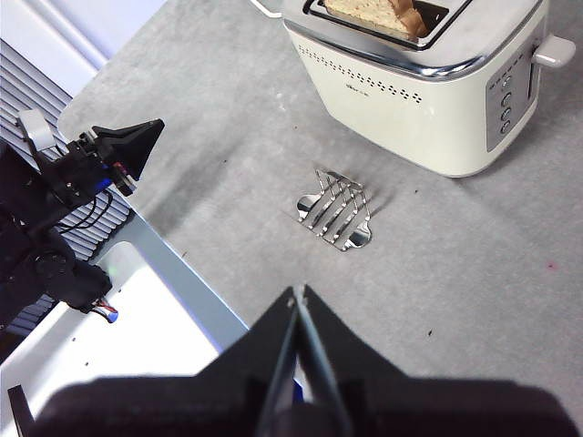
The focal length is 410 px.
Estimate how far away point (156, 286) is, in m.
0.57
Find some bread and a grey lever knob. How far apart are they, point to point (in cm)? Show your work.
Bread: pixel (385, 15), depth: about 35.7 cm
Grey lever knob: pixel (556, 52), depth: about 34.8 cm
Offset across the image: about 14.6 cm
Depth offset = 35.7 - 34.8 = 0.9 cm
Straight-line distance = sqrt(offset across the image^2 + depth offset^2) = sqrt(14.6^2 + 0.9^2) = 14.6 cm
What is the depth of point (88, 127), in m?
0.82
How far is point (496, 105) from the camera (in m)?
0.38
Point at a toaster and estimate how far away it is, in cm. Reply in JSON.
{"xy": [446, 97], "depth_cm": 35.0}
